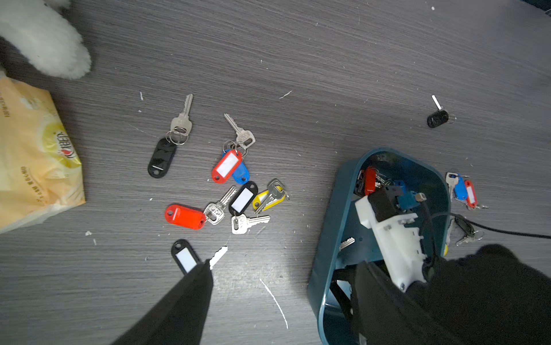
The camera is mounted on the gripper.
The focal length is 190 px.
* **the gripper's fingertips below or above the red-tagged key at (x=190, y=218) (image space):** below
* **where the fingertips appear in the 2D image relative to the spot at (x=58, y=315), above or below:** above
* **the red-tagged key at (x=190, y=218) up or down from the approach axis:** down
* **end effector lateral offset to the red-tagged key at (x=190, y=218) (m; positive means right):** -0.112
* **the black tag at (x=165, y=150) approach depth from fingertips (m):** 0.160
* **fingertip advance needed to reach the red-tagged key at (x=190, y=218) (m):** 0.126
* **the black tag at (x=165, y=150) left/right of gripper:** left
